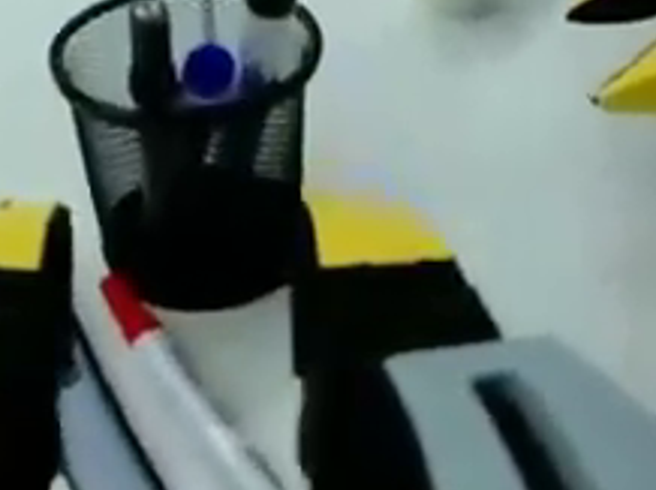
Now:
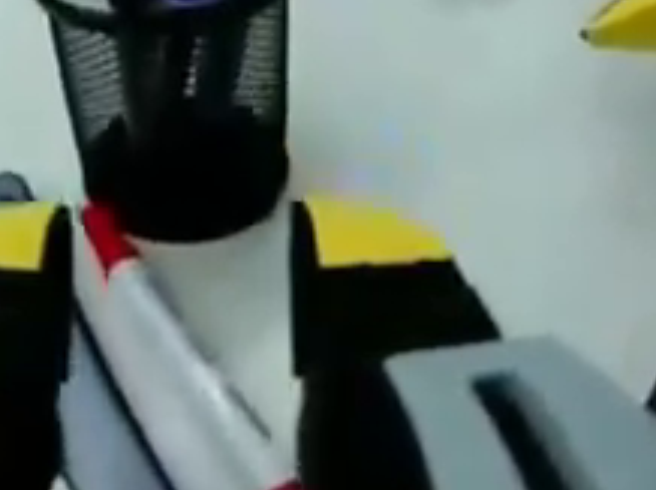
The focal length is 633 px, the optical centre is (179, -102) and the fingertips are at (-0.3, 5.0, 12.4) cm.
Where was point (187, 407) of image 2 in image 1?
[209, 468]
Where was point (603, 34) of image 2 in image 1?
[613, 99]
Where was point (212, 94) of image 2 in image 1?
[227, 175]
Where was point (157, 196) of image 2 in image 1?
[175, 263]
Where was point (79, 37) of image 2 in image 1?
[103, 128]
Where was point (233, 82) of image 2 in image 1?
[251, 159]
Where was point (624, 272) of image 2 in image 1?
[629, 319]
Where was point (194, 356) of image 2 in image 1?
[212, 417]
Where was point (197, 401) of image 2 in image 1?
[217, 461]
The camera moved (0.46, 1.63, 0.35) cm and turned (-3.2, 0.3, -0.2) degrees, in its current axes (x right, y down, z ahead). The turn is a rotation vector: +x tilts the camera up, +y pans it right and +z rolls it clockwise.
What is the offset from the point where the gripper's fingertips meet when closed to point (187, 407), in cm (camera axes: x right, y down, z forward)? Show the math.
In image 1: (209, 468)
Lens distortion: too large to triangulate
Depth ≈ 13.6 cm
Right of the camera ≈ 0.2 cm
Down from the camera ≈ 14.4 cm
From the fingertips = (right, down, depth) - fingertips = (0.2, 14.4, 13.6) - (-0.3, 5.0, 12.4) = (0.5, 9.4, 1.2) cm
Would closing now pinch that exact spot? no
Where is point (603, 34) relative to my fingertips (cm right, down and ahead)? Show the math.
In image 1: (613, 99)
Lens distortion: too large to triangulate
Depth ≈ 18.1 cm
Right of the camera ≈ 14.7 cm
Down from the camera ≈ 4.7 cm
From the fingertips = (right, down, depth) - fingertips = (14.7, 4.7, 18.1) - (-0.3, 5.0, 12.4) = (15.0, -0.3, 5.7) cm
Would closing now pinch that exact spot? no
